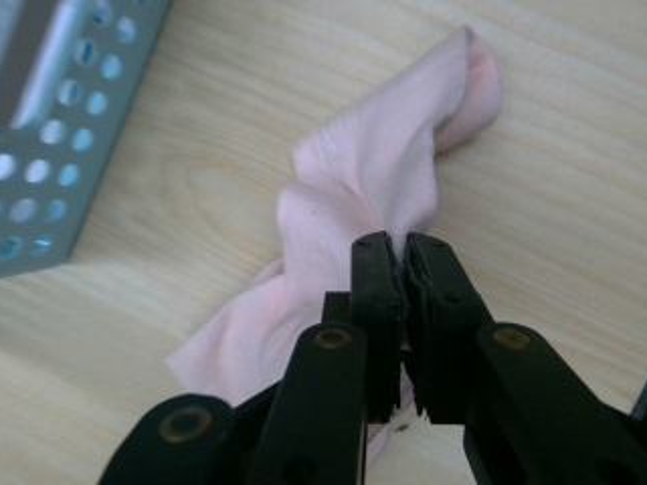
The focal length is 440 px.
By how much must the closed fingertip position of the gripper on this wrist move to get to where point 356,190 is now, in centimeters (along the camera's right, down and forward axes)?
(-0.5, -2.6, 5.7)

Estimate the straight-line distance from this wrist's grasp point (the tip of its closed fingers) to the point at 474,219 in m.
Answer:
0.084

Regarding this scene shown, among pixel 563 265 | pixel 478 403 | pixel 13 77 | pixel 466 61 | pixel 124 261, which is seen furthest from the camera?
pixel 124 261

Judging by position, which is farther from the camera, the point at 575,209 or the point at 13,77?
the point at 575,209

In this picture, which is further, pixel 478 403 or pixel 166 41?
pixel 166 41

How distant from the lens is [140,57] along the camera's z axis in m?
0.187

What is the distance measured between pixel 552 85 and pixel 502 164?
0.038 m

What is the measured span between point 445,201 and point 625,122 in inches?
3.15

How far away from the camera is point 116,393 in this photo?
205mm

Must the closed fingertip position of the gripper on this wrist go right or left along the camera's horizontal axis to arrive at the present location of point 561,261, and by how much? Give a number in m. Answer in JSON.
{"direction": "right", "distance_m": 0.082}

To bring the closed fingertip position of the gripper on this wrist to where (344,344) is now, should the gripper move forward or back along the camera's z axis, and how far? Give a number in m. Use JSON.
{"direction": "back", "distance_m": 0.040}

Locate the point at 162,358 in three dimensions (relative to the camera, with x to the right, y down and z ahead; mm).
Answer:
(-71, 52, 202)

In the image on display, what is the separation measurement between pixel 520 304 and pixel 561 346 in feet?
0.083

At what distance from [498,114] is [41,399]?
0.780 feet

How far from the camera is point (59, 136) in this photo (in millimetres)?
163

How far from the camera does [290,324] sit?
0.595ft

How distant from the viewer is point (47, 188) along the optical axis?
0.170 meters

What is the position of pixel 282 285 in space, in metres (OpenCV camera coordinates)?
(-0.017, 0.018, 0.184)

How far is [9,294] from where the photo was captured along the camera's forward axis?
0.209m

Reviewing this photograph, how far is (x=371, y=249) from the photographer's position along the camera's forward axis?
0.106 m

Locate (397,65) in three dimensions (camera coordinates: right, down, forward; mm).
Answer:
(31, -74, 181)

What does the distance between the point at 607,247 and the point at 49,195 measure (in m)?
0.222

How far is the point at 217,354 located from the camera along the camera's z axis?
19.3 centimetres

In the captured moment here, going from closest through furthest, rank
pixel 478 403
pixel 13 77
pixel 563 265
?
pixel 478 403 → pixel 13 77 → pixel 563 265

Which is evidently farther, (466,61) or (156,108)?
(156,108)

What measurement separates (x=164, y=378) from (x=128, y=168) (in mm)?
94

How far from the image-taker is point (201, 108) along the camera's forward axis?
0.193 m
